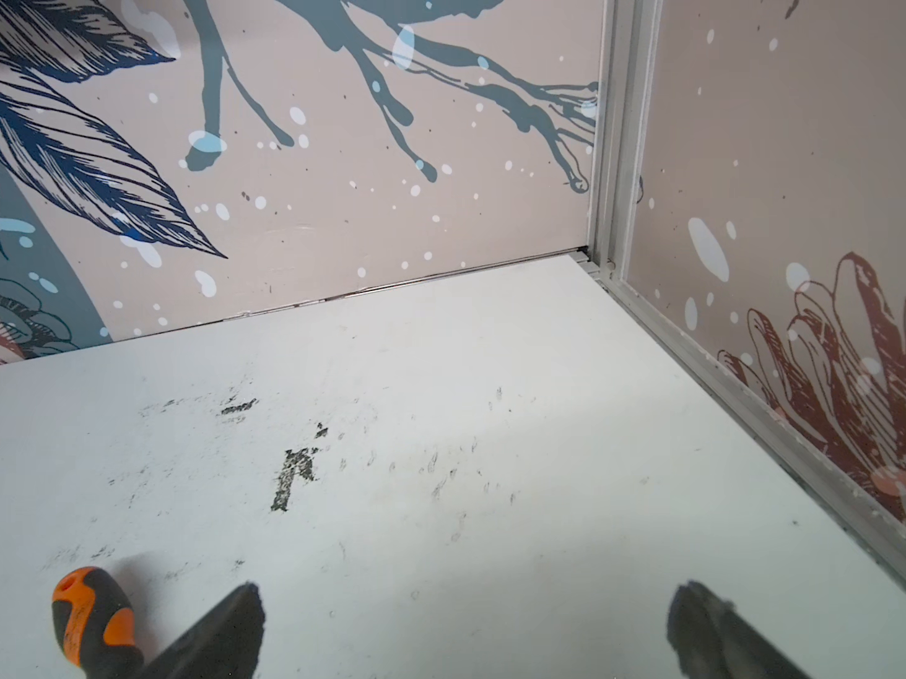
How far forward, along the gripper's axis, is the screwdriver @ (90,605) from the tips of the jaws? 6.2 cm
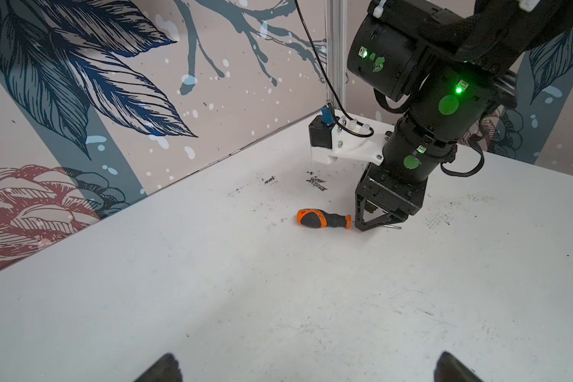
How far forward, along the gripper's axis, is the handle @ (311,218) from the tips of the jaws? 27.3 cm
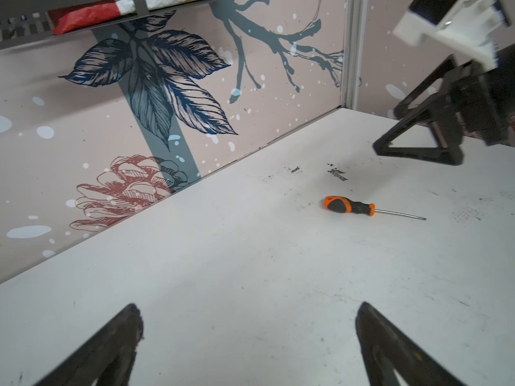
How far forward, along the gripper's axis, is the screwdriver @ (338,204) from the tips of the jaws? 25.9 cm
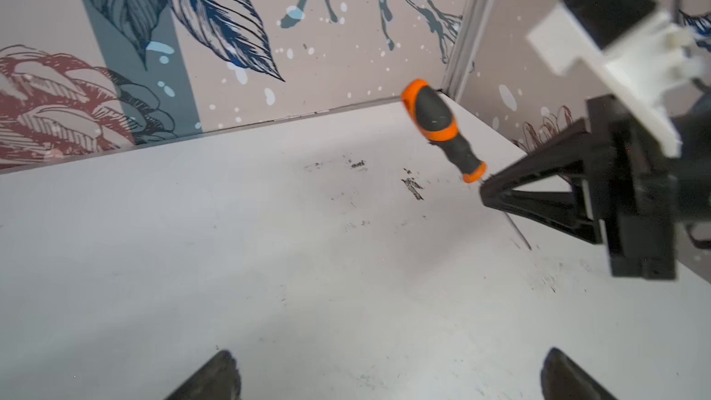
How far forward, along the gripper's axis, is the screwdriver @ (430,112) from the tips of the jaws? 14.4 cm
